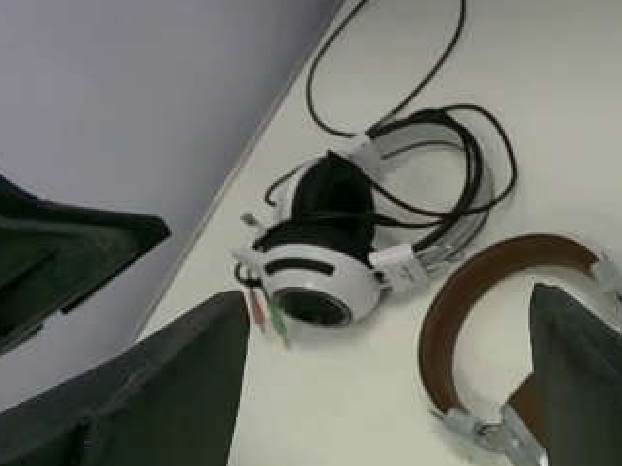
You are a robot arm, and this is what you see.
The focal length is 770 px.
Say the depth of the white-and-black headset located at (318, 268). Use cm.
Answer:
About 59 centimeters.
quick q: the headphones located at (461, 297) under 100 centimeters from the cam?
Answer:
Yes.
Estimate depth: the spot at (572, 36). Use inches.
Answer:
About 26 inches.
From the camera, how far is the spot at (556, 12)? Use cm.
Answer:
About 68 centimeters.
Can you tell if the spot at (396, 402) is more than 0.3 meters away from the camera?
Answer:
Yes.
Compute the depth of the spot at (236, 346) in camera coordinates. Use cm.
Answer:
About 14 centimeters.
